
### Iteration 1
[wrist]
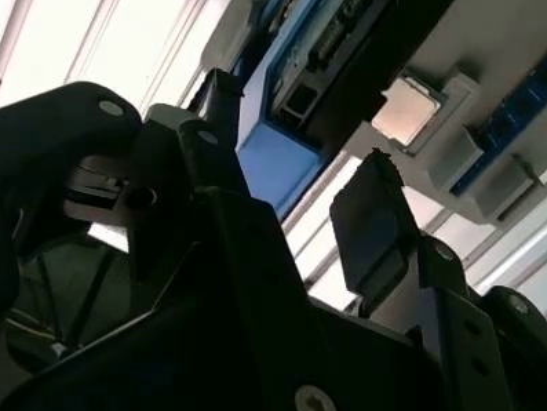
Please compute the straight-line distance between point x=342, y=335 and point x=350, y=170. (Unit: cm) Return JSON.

{"result_cm": 25.6}

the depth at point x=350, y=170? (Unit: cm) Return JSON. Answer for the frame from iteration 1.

{"result_cm": 33.9}

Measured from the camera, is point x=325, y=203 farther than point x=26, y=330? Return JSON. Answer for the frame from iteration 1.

{"result": false}


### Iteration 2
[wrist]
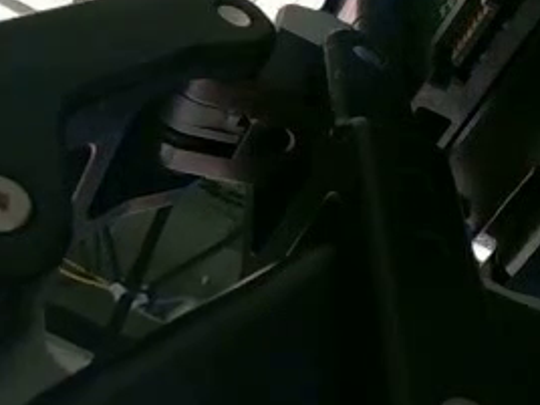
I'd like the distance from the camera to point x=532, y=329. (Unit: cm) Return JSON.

{"result_cm": 8.7}


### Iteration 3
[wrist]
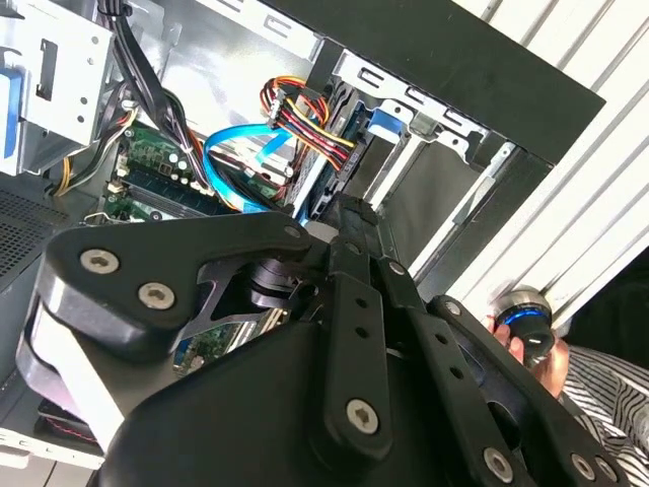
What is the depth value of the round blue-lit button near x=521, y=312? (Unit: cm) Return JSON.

{"result_cm": 45.3}

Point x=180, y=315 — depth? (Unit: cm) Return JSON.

{"result_cm": 7.1}

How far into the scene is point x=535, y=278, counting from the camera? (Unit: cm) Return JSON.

{"result_cm": 45.9}

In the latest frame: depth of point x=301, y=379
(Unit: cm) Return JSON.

{"result_cm": 7.4}

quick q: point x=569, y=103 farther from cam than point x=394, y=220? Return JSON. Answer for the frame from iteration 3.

{"result": false}

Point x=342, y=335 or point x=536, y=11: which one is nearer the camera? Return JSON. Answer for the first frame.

{"result": "point x=342, y=335"}

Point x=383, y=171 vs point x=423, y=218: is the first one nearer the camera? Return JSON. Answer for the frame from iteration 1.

{"result": true}

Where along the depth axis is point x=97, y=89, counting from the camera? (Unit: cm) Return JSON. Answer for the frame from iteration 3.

{"result_cm": 19.4}

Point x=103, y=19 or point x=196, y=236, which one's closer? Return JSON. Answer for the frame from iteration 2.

{"result": "point x=103, y=19"}

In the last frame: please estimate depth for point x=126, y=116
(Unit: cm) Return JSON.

{"result_cm": 32.6}

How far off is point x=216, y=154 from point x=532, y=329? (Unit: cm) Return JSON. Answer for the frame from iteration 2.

{"result_cm": 4.8}

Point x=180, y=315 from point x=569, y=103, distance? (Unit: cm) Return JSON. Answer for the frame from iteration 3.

{"result_cm": 19.6}

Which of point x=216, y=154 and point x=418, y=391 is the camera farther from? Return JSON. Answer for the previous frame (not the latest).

{"result": "point x=216, y=154"}

